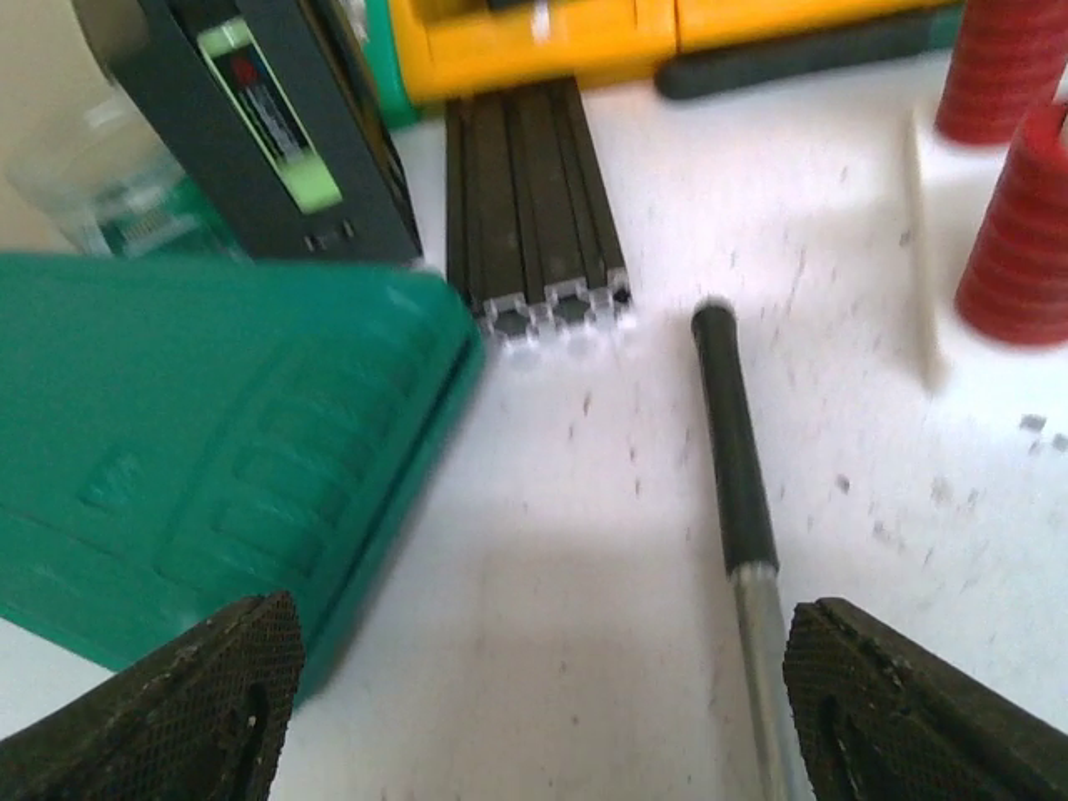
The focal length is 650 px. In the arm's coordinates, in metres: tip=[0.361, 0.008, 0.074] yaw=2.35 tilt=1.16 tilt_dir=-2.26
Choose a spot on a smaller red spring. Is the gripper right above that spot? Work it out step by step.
Smaller red spring: at (1013, 284)
Spot straight below the gripper: (617, 740)
Error right in the picture ≈ 0.104 m
Error up in the picture ≈ 0.081 m
Picture right, in the arm's axes = (cos(yaw), sin(yaw)) = (cos(2.35), sin(2.35)) = (-0.703, 0.711)
Picture up, in the arm's axes = (-sin(yaw), cos(yaw)) = (-0.711, -0.703)
Move = error right × picture right + error up × picture up = 0.104 × (-0.703, 0.711) + 0.081 × (-0.711, -0.703) = (-0.131, 0.017) m
New position = tip + move = (0.361, 0.008) + (-0.131, 0.017) = (0.230, 0.025) m
Length of the move = √((-0.131)² + 0.017²) = 0.132 m
Lined up (within 0.02 m)? 0.132 ≥ 0.02, so no
